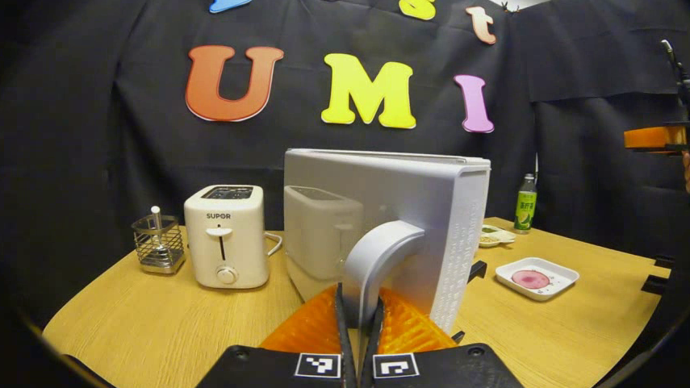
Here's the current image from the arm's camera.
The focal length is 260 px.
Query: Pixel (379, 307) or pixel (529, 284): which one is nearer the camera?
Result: pixel (379, 307)
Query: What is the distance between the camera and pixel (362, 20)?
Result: 74.4 cm.
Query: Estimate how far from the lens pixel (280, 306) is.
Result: Somewhere near 32.0 cm.
